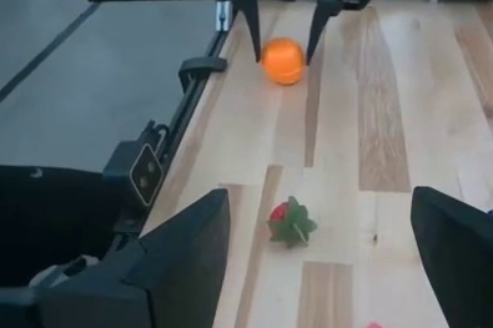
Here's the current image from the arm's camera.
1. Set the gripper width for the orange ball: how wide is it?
0.052 metres
